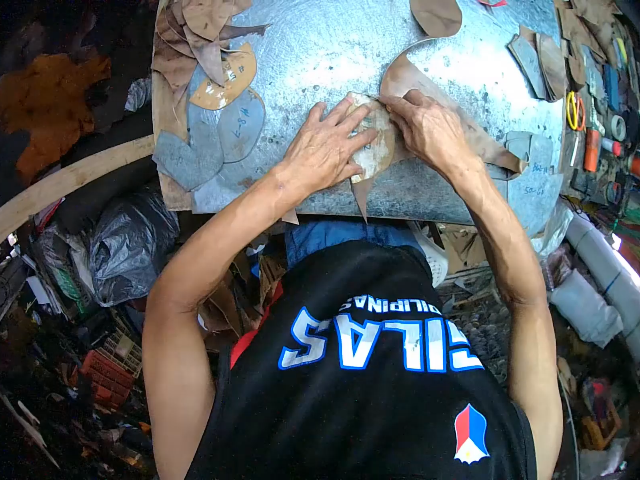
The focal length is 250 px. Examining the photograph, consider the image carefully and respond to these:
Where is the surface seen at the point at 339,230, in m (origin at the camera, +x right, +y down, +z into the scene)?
(0.040, -0.019, 0.514)

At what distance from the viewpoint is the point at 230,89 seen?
32.5cm

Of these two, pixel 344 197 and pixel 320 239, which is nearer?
pixel 344 197

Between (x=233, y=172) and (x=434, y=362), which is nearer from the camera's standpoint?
(x=434, y=362)

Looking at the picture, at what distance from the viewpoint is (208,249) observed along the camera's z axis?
0.872 feet

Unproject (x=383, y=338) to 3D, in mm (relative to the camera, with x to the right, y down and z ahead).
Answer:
(66, 104, 238)

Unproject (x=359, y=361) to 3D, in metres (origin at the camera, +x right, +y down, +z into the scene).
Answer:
(0.038, 0.118, 0.217)

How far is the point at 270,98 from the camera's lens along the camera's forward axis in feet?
1.108

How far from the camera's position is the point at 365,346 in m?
0.233

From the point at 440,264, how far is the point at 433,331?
0.676 meters

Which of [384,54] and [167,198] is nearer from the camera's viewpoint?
[384,54]

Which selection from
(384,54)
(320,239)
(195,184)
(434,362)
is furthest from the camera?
(320,239)

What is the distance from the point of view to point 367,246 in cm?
42.6

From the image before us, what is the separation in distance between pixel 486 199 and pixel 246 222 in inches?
11.51

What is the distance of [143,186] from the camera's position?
0.960 m

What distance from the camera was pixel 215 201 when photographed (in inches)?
16.36

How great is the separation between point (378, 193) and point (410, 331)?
240 mm

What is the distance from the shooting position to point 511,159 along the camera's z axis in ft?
1.052

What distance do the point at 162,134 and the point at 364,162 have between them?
0.370 metres

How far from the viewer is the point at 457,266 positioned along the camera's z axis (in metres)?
1.455

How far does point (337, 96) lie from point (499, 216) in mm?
290

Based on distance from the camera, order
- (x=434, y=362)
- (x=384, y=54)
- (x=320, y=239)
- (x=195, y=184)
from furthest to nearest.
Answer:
(x=320, y=239) → (x=195, y=184) → (x=384, y=54) → (x=434, y=362)

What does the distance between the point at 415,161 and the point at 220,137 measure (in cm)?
32.6
